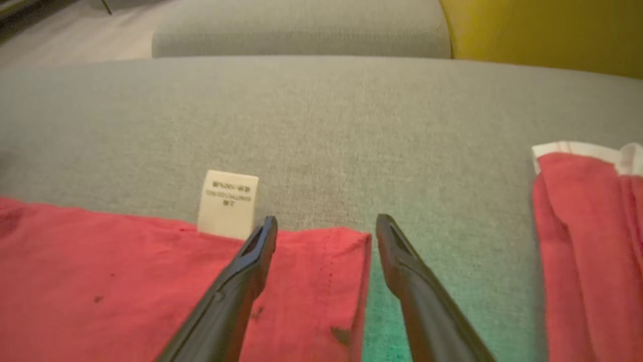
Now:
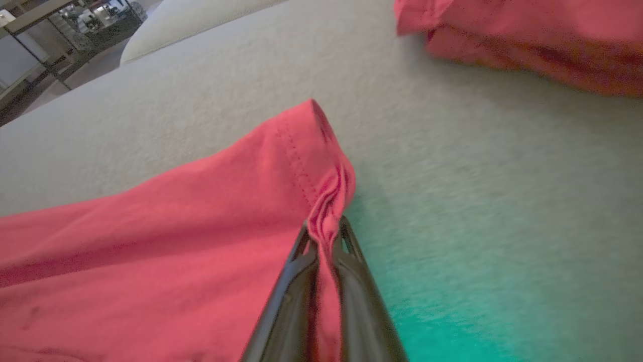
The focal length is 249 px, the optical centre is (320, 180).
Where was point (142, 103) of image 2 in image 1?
[125, 206]
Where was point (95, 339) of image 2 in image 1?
out of view
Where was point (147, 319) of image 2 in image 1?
out of view
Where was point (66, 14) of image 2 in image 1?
out of view
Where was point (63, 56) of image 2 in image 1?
out of view
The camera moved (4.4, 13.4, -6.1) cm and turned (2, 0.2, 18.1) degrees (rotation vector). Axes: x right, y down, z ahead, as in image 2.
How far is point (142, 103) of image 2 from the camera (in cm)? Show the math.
In image 1: (125, 206)
Lens distortion: small
Without the rotation = (125, 206) rotated by (-2, -0.2, -18.1) degrees = (141, 275)
Parallax in y = 275 − 103 = 172 px
Pixels from centre = 275 − 180 = 95 px
Depth = (focal length × move down − pixels from centre × move ahead) / parallax = (249 × 13.4 − 95 × (-6.1)) / 172 = (3336.6 − (-579.5)) / 172 = 3916.1 / 172 = 22.8 cm
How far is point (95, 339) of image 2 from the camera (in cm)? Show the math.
In image 1: out of view, so can't triangulate
Depth ≈ 9.2 cm
